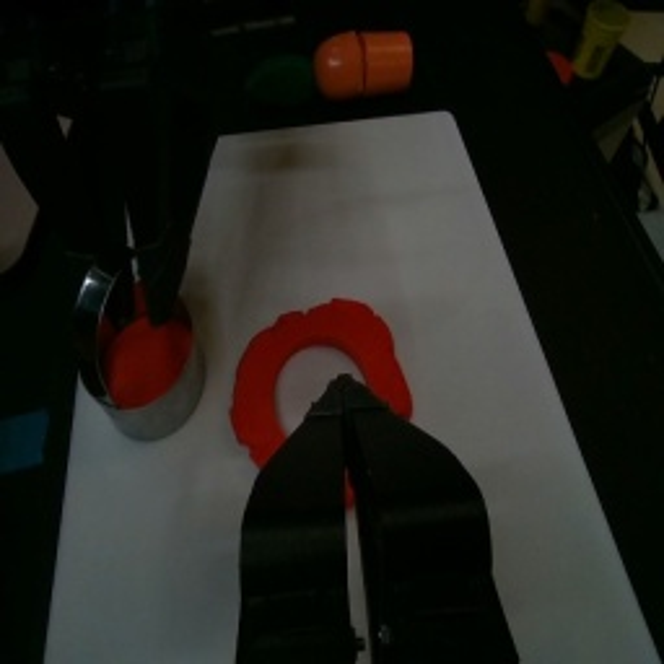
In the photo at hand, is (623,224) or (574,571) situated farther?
(623,224)

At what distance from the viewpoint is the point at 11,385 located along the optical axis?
22.6cm

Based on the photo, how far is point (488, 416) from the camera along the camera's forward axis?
227mm

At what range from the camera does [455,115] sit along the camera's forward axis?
321 mm

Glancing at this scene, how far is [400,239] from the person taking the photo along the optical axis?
271mm

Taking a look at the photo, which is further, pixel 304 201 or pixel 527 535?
pixel 304 201

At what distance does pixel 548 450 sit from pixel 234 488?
16.9 cm

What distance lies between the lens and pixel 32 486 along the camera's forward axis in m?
0.21

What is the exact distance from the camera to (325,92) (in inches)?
12.36

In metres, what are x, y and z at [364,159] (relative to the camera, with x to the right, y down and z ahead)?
(0.023, -0.097, 0.299)

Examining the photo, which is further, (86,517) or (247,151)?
(247,151)

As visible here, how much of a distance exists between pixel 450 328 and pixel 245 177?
16.1cm

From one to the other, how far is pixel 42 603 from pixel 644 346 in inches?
13.52

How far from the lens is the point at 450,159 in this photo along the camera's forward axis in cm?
30.1

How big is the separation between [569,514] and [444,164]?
0.19 m

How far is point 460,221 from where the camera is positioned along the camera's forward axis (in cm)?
27.9

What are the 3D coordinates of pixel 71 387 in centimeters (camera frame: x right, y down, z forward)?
(-14.7, 2.2, 22.6)

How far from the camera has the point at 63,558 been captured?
0.636ft

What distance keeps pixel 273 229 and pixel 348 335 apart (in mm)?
81

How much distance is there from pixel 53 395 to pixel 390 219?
21.9 centimetres

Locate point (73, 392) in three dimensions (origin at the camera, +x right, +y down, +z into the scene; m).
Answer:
(-0.145, 0.024, 0.225)
